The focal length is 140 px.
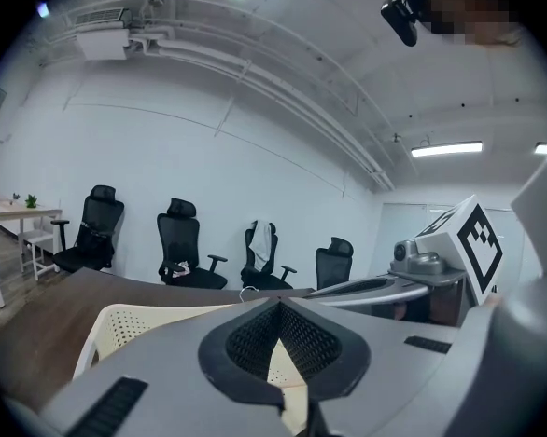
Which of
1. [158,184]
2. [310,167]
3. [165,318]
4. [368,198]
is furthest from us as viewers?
[368,198]

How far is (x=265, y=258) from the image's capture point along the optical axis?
1783 millimetres

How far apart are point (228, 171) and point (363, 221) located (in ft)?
10.287

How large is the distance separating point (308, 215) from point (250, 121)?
66.73 inches

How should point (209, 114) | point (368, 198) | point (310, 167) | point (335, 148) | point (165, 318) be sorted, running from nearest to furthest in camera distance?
point (165, 318)
point (209, 114)
point (310, 167)
point (335, 148)
point (368, 198)

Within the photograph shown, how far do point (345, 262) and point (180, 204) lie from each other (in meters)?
1.824

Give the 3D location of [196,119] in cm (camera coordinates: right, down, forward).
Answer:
(-98.6, -128.5, 150.0)

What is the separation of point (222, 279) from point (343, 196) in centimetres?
260.6

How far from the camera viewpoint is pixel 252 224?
1.810 m

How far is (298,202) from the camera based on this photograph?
7.191 ft

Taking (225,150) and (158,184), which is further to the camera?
(225,150)

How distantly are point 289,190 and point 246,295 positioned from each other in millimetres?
1762

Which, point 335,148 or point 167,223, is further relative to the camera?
point 335,148

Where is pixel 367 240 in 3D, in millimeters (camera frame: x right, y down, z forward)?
(2394, 547, 3158)

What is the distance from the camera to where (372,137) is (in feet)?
7.394

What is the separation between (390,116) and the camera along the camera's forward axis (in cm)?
198.0

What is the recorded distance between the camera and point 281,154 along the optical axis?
6.714 feet

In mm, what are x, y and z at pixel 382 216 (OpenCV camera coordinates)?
(2663, -81, 2942)

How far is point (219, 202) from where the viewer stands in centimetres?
169.4

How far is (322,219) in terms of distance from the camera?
242.4 cm

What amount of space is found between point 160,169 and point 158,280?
135.4cm

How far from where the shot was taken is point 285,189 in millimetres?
2082

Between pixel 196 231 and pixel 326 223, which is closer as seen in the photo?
pixel 196 231
